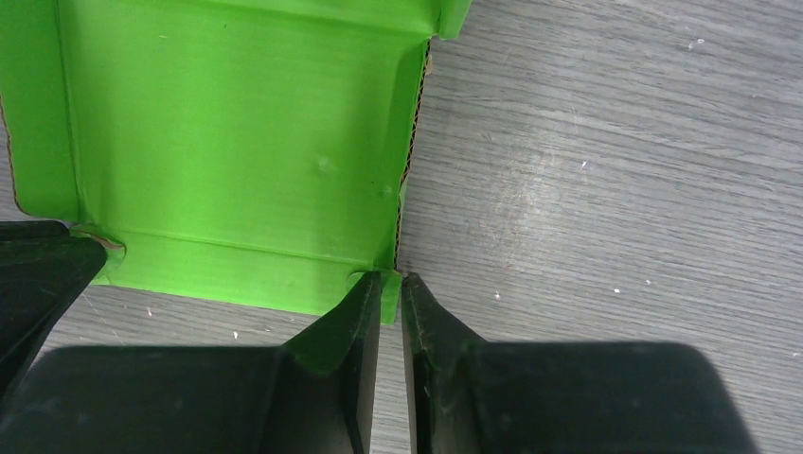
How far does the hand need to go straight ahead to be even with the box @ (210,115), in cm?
Roughly 3.3 centimetres
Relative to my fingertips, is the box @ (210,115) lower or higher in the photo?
Higher
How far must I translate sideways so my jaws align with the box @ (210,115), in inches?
2.3 inches to the left
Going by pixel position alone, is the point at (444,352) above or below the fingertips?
Below
